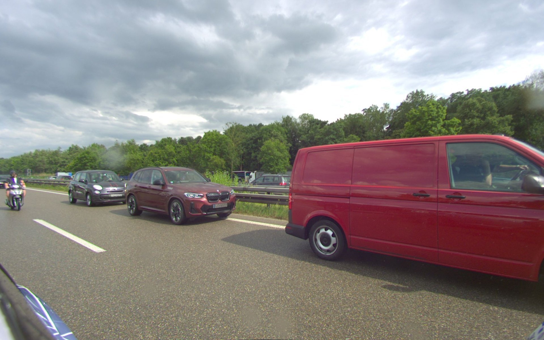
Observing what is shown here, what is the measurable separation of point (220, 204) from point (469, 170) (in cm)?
625

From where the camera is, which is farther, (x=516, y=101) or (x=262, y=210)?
(x=516, y=101)

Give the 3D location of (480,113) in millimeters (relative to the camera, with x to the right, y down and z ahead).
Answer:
(33629, -8582, 44634)

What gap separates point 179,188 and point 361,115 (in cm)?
7360

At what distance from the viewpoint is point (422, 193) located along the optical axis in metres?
3.64

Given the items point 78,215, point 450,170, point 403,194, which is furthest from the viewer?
point 78,215

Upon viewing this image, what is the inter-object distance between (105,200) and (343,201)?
11.9 metres

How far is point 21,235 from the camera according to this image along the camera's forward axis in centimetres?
690

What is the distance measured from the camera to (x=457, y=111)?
4768 centimetres

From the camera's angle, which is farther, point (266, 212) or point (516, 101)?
point (516, 101)

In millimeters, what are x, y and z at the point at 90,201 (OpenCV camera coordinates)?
(-7913, 1412, 12617)

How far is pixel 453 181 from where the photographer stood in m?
3.48

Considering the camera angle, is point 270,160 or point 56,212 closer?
point 56,212

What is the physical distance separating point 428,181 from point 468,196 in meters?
0.46

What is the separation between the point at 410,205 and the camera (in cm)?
368

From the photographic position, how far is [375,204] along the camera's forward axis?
4044 mm

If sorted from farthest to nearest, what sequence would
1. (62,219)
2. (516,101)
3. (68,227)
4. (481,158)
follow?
1. (516,101)
2. (62,219)
3. (68,227)
4. (481,158)

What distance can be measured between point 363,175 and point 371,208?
502 mm

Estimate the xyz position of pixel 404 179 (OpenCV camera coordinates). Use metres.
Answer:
(1.85, 0.14, 3.84)

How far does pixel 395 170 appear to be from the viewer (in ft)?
12.9

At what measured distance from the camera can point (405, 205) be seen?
3.78 metres

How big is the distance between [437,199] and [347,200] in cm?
121

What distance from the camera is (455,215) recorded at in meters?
3.42
